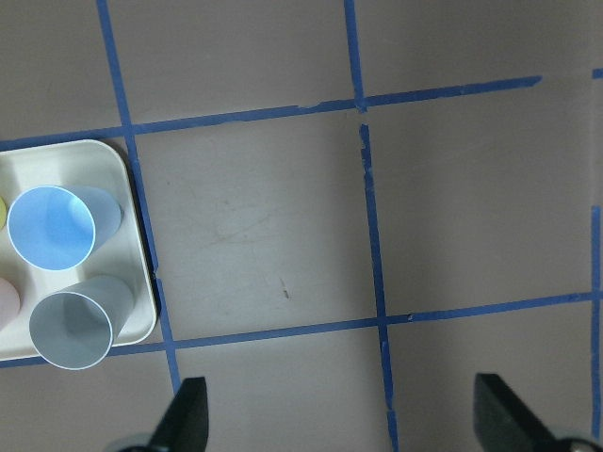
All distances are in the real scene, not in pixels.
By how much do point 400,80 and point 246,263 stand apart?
0.249 meters

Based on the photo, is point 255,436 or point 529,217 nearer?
point 529,217

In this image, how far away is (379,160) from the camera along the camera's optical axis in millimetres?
456

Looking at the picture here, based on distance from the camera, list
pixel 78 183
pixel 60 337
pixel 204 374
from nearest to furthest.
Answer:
pixel 60 337 < pixel 78 183 < pixel 204 374

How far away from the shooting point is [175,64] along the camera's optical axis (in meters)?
0.435

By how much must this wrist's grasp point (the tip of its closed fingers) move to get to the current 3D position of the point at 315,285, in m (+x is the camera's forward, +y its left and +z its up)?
(0.322, 0.000, -0.007)

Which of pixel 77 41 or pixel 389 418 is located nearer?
pixel 77 41

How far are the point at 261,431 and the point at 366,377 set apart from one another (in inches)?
5.57

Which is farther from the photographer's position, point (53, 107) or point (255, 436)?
point (255, 436)

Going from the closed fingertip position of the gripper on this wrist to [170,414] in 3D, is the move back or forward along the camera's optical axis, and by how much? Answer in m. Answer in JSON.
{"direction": "back", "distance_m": 0.040}

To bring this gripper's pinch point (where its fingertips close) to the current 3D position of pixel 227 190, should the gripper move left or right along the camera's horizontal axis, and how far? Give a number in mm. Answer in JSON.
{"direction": "left", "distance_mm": 93}

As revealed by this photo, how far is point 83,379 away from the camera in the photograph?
1.642ft

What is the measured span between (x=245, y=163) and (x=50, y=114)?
203 millimetres

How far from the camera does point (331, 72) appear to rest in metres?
0.438

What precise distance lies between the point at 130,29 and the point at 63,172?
0.527ft

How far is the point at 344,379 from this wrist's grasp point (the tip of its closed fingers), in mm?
366

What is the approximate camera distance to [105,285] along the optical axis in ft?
1.438

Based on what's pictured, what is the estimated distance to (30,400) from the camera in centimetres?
50.4

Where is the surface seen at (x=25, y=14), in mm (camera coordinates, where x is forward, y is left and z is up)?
(424, 272, 209)

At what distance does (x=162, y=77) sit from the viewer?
0.438 meters

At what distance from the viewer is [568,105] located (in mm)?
448

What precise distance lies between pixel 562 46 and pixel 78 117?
49.3 centimetres

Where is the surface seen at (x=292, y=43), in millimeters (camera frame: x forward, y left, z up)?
(433, 11, 182)

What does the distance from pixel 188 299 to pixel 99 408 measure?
17.3 cm

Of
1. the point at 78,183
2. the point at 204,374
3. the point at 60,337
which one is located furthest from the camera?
the point at 204,374

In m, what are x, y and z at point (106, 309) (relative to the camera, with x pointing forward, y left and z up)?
(0.401, 0.181, -0.075)

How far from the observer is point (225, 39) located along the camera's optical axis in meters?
0.431
